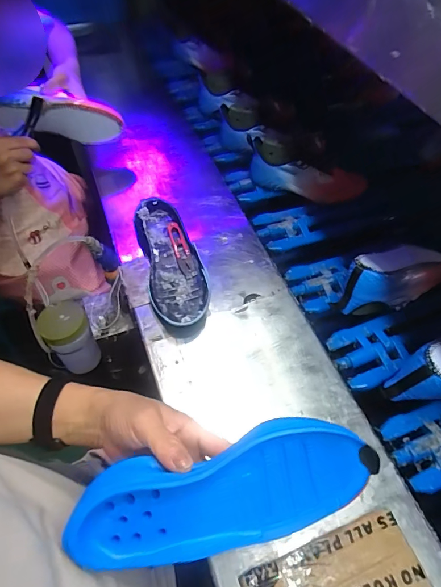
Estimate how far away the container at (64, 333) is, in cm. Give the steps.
Edges: (54, 304), (82, 374)
Physical size ~ 12.7 cm
Size in pixels = sqrt((82 - 54)**2 + (374 - 304)**2) = 75 px
Focal length ~ 370 px
Distance from the camera = focal length * physical size / size in pixels = 370 * 12.7 / 75 = 62.7 cm
